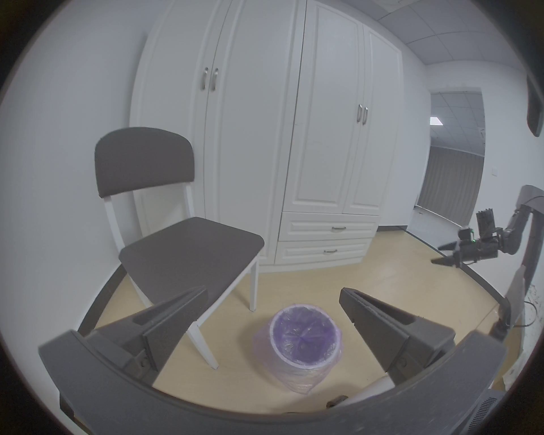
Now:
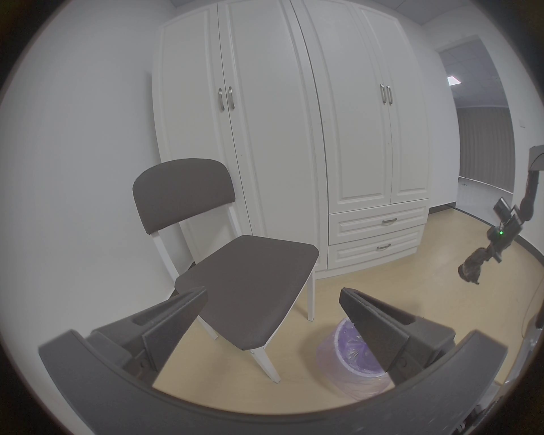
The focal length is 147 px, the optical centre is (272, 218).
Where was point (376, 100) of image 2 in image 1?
[350, 117]
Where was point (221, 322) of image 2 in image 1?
[158, 294]
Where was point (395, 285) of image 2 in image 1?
[336, 287]
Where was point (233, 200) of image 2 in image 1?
[192, 179]
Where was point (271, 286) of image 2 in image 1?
[212, 265]
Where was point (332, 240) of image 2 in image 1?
[282, 237]
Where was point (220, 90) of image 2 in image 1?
[206, 69]
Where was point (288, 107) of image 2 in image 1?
[266, 102]
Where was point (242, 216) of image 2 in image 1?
[198, 198]
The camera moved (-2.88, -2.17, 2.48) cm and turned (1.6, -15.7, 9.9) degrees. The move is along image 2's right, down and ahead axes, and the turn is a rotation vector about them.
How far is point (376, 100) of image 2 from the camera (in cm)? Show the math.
In image 1: (350, 117)
Lens distortion: too large to triangulate
Depth ≈ 51.0 cm
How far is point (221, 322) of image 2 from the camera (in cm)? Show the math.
In image 1: (158, 294)
Lens distortion: too large to triangulate
Depth ≈ 26.3 cm
